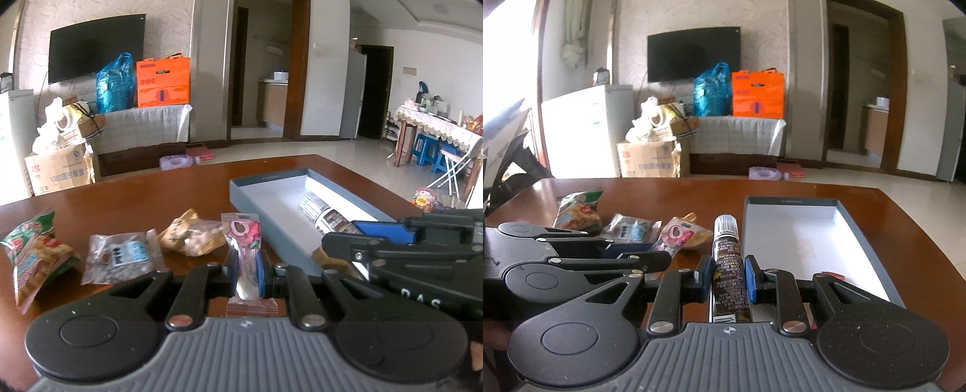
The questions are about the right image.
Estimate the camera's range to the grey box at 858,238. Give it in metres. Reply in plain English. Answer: Approximately 0.28 m.
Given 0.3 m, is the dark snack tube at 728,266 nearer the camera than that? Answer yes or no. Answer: yes
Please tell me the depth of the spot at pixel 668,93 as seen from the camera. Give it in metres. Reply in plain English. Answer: Close to 2.01 m.
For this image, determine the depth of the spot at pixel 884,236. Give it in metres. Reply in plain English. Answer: It's roughly 0.34 m from the lens.
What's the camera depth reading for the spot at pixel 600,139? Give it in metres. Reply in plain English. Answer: Around 1.62 m.
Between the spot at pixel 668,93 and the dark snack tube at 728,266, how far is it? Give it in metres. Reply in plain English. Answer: approx 2.30 m
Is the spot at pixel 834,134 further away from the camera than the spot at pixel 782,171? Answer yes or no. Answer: yes
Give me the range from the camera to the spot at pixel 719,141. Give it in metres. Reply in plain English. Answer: Close to 1.79 m.
